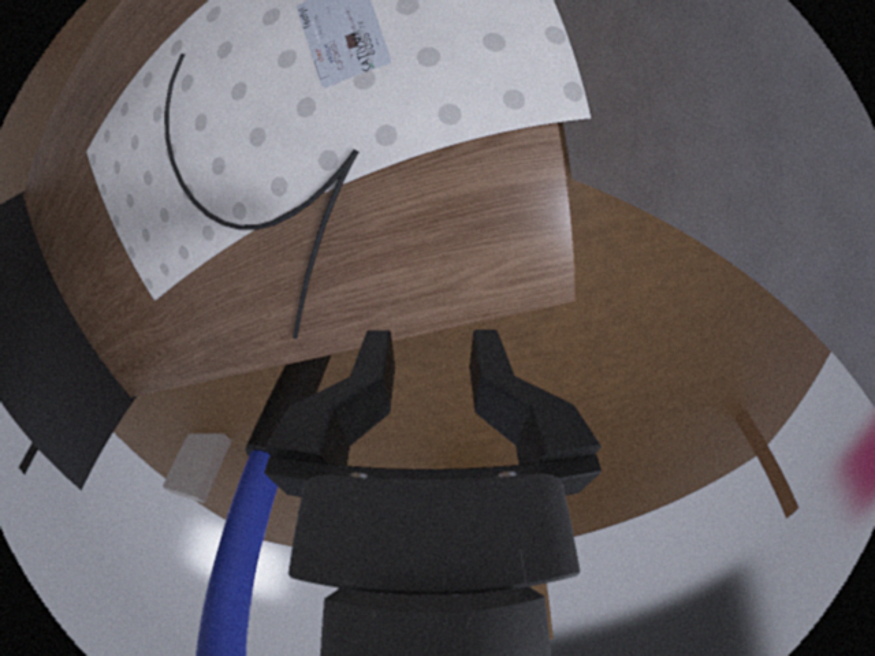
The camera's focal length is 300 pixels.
Operator: Horizontal alignment with the card requires moving which way, left or right?
Robot: left
Operator: Along the tool's pointing axis, how far past the tip is the card? (Unit: mm) Number only.
Robot: 154
Operator: In the approach direction, what's the distance between the fingertips and point (458, 17)? (Unit: mm) Number only.
Robot: 154
Operator: how much further does the gripper need to advance to be level with point (304, 97)
(Unit: mm) Number only.
Robot: 153
Operator: how far forward must the claw go to be level with point (245, 193)
(Unit: mm) Number only.
Robot: 150
